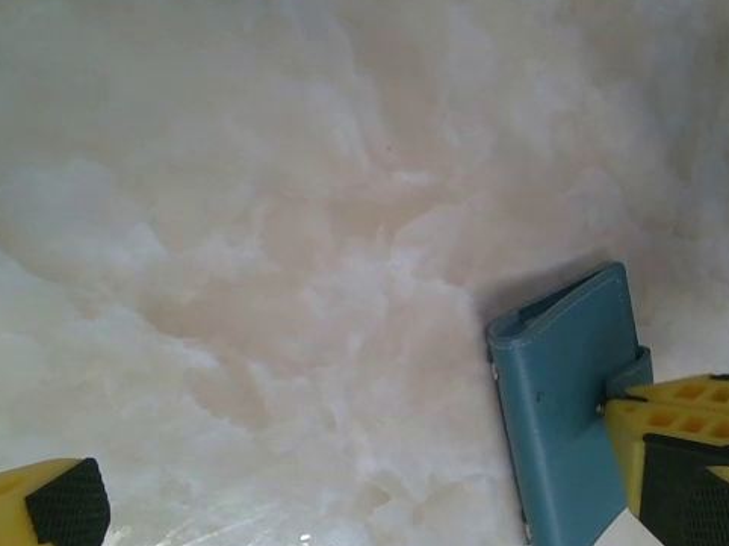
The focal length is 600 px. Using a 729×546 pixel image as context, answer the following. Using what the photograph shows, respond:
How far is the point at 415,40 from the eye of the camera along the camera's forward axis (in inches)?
7.36

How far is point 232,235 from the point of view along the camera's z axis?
6.59 inches

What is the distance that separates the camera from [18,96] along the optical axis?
0.140 metres

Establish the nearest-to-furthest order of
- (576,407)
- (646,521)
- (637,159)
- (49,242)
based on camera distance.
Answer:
(49,242), (646,521), (576,407), (637,159)

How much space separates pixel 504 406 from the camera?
8.42 inches

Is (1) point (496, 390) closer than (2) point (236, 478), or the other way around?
(2) point (236, 478)

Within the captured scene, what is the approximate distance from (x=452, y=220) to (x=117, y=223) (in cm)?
10.5

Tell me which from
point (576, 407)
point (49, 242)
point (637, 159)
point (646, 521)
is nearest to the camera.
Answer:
point (49, 242)

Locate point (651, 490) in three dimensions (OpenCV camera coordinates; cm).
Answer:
(9.6, 7.3, 19.3)

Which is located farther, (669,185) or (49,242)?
(669,185)

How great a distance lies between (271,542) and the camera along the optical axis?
0.185 m

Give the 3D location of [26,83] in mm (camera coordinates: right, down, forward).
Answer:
(-78, -44, 140)

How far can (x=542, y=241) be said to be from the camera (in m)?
0.224

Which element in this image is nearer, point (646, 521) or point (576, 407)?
point (646, 521)

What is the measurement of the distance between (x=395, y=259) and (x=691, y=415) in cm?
11.3

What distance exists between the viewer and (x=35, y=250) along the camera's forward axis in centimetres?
14.5

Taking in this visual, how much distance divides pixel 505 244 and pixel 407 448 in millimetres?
81

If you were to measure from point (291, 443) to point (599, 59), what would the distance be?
0.182 m

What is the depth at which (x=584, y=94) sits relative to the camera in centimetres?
22.5

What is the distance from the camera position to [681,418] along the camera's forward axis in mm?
195

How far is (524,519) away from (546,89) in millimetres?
169

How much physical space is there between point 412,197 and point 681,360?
0.571ft

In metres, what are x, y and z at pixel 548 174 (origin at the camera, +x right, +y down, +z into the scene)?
(0.069, -0.037, 0.221)
